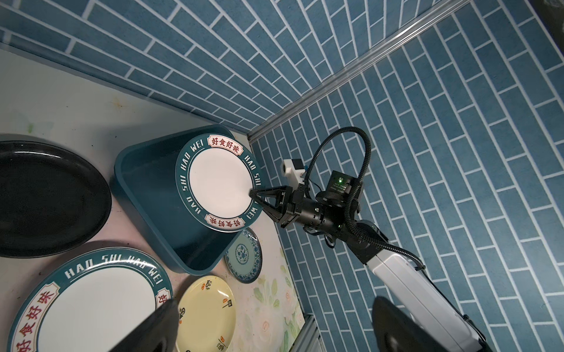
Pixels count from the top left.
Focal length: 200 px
(1) Moving the black plate seen at (x=55, y=196) away from the photo's centre by pulling: which side is the puller on, right or left?
Solution: left
(2) Does the black plate seen at (x=55, y=196) fall inside the right half of the frame?
Solution: no
